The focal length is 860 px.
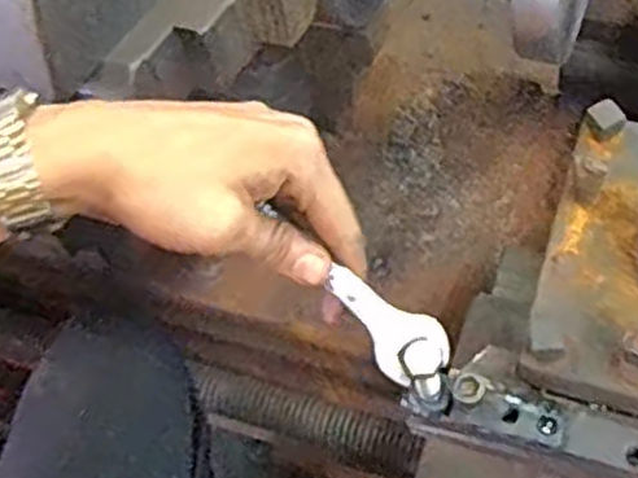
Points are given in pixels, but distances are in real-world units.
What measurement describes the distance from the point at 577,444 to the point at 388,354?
91 millimetres

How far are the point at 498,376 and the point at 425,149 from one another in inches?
20.12

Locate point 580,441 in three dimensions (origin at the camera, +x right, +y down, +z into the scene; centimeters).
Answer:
(11.1, 8.6, 36.2)

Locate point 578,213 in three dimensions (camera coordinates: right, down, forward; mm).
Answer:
(120, -11, 387)

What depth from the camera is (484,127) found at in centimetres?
87.8

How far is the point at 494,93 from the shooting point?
0.903m

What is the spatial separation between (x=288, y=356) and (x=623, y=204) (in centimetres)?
51.0

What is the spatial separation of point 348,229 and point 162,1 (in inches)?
8.01

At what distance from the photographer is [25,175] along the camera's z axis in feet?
1.118

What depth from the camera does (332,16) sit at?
1.854 feet

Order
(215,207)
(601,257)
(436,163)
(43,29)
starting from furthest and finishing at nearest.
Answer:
(436,163)
(43,29)
(601,257)
(215,207)

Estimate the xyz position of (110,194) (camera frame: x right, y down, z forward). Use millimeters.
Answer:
(-77, -18, 345)

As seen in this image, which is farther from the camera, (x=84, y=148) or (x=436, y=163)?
(x=436, y=163)

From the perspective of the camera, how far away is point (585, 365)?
1.159 feet

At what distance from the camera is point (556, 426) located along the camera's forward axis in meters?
0.359

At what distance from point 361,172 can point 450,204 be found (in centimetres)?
9.7

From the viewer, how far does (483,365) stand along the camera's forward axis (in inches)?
15.28

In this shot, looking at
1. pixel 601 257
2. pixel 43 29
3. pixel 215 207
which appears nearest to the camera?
pixel 215 207

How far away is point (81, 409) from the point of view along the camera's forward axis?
0.623 metres

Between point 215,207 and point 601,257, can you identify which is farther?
point 601,257

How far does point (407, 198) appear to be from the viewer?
84.5 centimetres

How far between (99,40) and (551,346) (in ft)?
0.906
